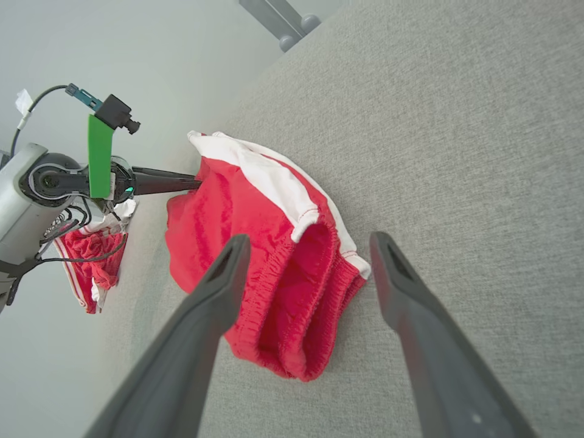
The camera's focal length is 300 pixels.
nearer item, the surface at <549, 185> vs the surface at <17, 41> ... the surface at <549, 185>
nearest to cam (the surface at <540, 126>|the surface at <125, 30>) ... the surface at <540, 126>
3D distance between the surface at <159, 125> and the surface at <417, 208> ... 971 mm
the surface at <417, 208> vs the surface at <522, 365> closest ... the surface at <522, 365>
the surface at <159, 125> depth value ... 961 mm
